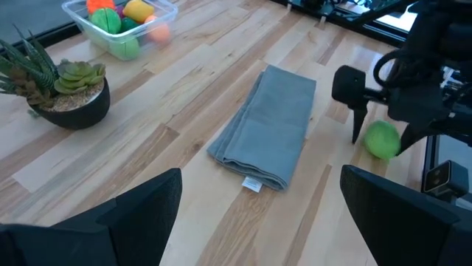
Estimate how much forward motion is left before the fingertips come level with the grey cloth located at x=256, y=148. Reply in plain English.
=> 0.233m forward.
gripper axis vs the grey cloth: inside 0.04m?
=> No.
